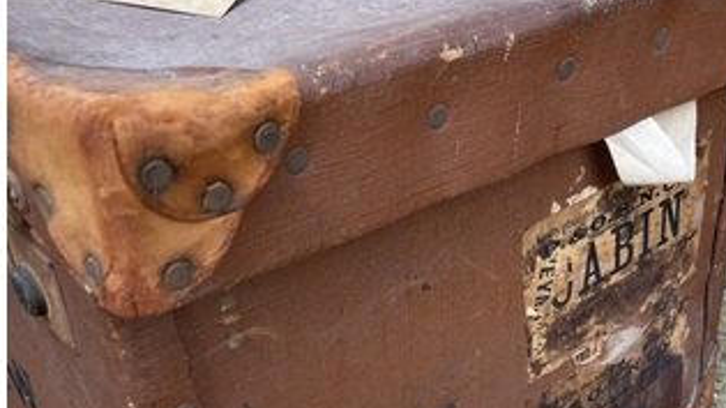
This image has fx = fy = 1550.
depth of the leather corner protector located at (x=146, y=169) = 70.9 centimetres.
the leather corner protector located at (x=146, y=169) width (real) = 11.3 centimetres.
